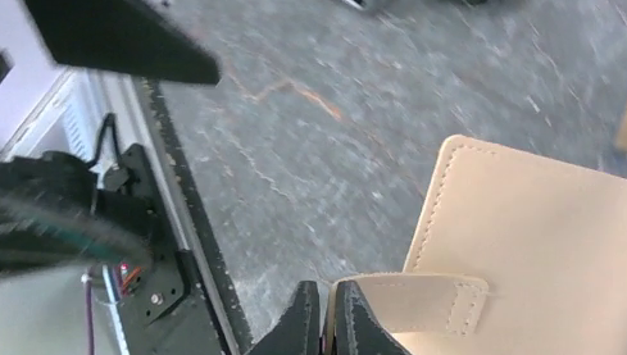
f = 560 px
Estimate the distance from the camera to the spot at pixel x=92, y=347.
59.5 centimeters from the camera.
Camera-to-spot at pixel x=284, y=22 range?
The camera is 54.6 centimeters from the spot at pixel x=284, y=22.
The spot at pixel x=286, y=212 — depth?
Around 48.5 centimeters.
Could you estimate how far the spot at pixel x=250, y=114 is from the camera?
54.2 centimeters or so.
What's the distance between the spot at pixel x=284, y=209 and the spot at pixel x=286, y=212?
That's roughly 0.4 centimeters.
What's the z-distance of the spot at pixel x=455, y=41 from the camera?
42.6 centimeters.
Identify whichever of the spot at pixel x=54, y=131 and the spot at pixel x=284, y=209 lies farther from the camera.
The spot at pixel x=54, y=131.
How distant is the spot at pixel x=92, y=347 from the spot at pixel x=250, y=114?
The distance is about 30.8 centimeters.
